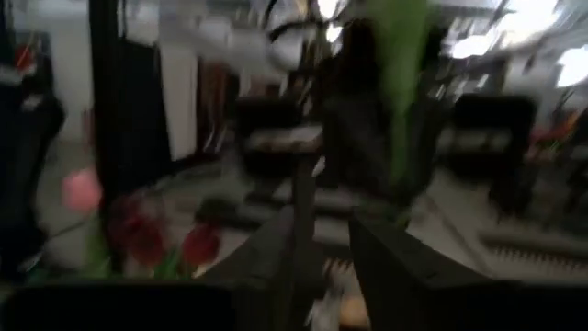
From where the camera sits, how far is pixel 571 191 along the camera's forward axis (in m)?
3.673

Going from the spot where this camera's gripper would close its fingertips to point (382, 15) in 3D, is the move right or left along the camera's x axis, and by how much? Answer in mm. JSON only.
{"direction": "right", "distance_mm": 39}

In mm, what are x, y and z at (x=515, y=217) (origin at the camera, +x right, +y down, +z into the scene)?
(2820, 653, 3807)

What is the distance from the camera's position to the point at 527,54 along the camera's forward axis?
4072 millimetres

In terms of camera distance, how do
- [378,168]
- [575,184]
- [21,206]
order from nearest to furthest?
[378,168], [21,206], [575,184]

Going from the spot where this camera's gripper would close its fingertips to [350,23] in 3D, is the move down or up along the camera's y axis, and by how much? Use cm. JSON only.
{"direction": "up", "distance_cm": 10.6}

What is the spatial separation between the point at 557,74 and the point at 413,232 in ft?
10.488

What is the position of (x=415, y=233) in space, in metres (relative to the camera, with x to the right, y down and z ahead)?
(1.261, 0.703, 3.155)

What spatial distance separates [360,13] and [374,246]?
152 mm

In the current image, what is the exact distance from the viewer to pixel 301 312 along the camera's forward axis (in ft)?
1.762

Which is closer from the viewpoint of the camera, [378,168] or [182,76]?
[378,168]

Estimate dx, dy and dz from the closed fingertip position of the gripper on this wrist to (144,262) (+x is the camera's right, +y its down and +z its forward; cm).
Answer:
(-13.8, 6.2, 13.9)

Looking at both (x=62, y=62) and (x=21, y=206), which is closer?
(x=21, y=206)

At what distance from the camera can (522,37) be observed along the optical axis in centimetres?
390.2

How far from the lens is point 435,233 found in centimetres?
316.3

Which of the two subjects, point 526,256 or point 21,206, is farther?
point 526,256

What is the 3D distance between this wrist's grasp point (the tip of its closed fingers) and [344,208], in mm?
788

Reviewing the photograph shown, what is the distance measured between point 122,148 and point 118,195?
0.276 ft

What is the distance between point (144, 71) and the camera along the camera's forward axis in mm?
3031

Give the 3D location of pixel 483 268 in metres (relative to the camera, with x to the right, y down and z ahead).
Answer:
(1.603, 0.876, 2.537)

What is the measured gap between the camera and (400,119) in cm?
16.3

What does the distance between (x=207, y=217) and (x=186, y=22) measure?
13.263ft

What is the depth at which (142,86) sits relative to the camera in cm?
302.9

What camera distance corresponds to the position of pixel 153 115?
318.9cm

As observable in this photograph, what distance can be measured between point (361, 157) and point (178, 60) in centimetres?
401.4

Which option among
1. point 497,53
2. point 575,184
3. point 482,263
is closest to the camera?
point 482,263

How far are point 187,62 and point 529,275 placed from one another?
419.3cm
